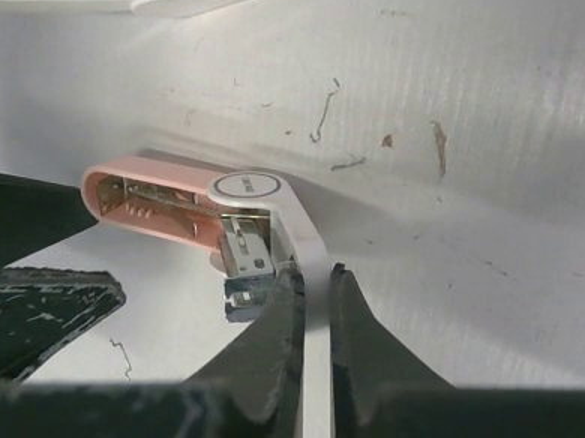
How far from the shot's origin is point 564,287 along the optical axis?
5.98 inches

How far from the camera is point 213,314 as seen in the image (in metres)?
0.223

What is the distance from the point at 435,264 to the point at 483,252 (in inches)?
0.59

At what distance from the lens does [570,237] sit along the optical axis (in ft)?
0.488

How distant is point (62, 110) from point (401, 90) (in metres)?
0.153

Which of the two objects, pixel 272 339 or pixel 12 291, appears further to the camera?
pixel 12 291

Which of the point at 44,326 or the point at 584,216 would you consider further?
the point at 44,326

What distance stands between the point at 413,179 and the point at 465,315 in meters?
0.043

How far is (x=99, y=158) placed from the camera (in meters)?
0.243

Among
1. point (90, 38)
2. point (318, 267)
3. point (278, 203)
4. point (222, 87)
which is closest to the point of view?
point (318, 267)

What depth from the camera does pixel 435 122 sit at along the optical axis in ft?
0.537

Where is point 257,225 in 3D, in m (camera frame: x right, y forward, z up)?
(-0.010, 0.173, -0.002)

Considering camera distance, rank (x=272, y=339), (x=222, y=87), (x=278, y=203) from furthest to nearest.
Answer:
(x=222, y=87)
(x=278, y=203)
(x=272, y=339)

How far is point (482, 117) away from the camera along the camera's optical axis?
0.512 feet

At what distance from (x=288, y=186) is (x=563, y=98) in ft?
0.269

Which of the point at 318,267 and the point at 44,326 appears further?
the point at 44,326

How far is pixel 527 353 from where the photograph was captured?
160 millimetres

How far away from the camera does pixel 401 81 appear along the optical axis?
0.547ft

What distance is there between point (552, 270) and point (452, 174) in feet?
0.124

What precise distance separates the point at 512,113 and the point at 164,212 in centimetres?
12.0

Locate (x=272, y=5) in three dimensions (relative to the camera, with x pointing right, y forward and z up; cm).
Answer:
(-0.6, 18.7, 6.8)

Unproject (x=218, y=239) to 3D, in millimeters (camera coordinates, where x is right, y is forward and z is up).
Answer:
(-24, 191, -7)

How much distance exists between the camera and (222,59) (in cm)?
20.0
